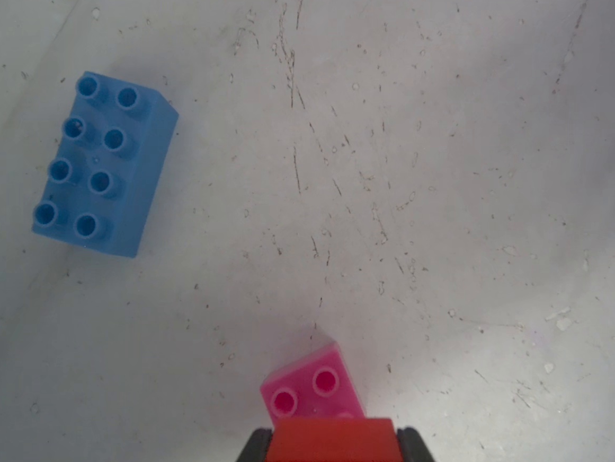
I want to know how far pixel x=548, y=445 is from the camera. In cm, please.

I'd say 13.4 centimeters.

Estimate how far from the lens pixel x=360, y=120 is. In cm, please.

About 16.0 centimeters from the camera.

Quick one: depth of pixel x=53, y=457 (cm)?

Somewhere near 15.1 centimeters.

